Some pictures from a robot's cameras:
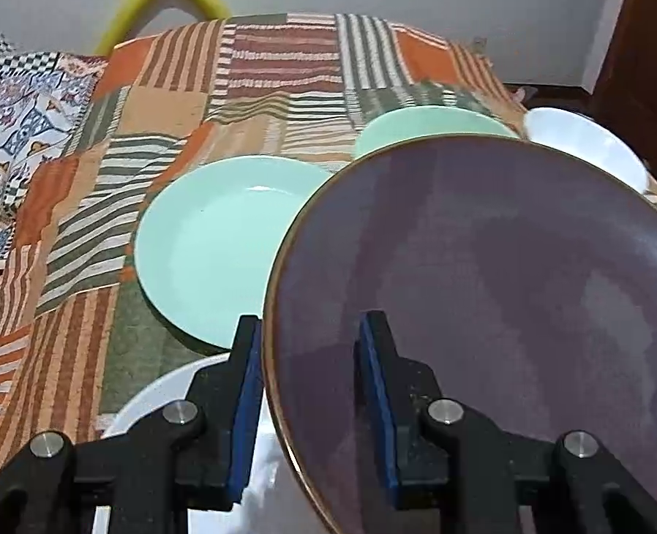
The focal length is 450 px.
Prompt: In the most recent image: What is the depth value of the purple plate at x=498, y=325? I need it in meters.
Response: 0.139

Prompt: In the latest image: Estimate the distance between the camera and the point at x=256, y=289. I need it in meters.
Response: 0.314

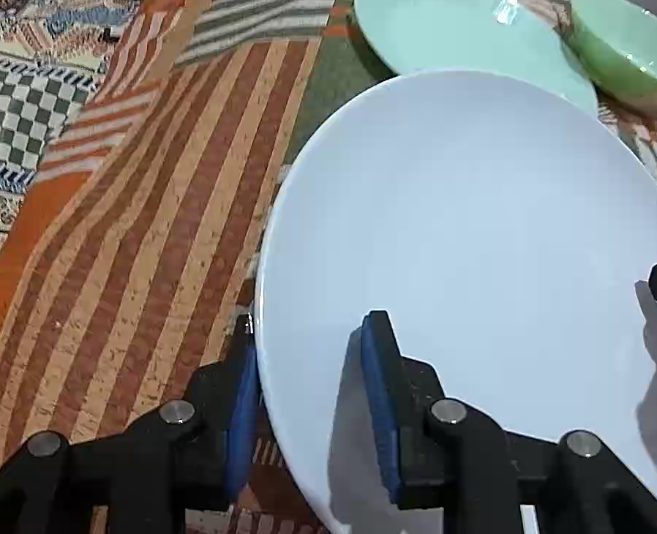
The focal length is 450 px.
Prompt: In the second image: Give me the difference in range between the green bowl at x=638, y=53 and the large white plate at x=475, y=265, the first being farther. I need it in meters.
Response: 0.155

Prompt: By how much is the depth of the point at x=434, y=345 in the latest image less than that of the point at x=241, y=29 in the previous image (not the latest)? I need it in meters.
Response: 0.554

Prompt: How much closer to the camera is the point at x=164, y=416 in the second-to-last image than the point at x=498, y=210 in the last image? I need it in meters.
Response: 0.083

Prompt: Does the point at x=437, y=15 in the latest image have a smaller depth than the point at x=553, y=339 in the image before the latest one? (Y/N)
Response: N

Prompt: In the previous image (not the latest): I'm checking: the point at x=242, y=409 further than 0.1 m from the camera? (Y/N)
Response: N

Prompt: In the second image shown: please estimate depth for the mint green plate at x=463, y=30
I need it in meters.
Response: 0.283

